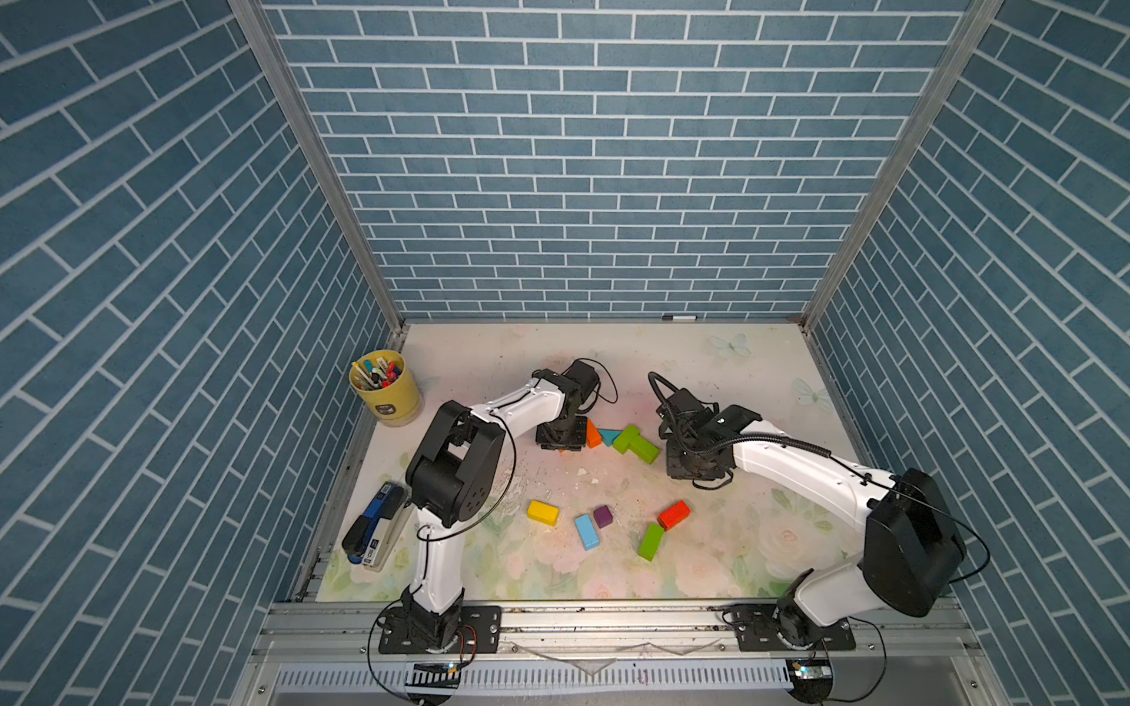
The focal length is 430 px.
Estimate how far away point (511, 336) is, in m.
1.206
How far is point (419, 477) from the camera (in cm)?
54.1
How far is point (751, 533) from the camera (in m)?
0.866
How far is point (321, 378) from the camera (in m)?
0.920
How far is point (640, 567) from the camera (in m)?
0.826
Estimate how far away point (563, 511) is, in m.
0.886
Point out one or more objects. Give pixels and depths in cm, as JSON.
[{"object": "yellow block", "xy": [547, 514], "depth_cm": 87.1}, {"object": "purple cube block", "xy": [603, 517], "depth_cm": 86.5}, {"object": "blue black stapler", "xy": [369, 540], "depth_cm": 81.3}, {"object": "yellow pen cup", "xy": [382, 378], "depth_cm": 98.2}]
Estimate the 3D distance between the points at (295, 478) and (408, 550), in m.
0.260
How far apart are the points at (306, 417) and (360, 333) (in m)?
0.283
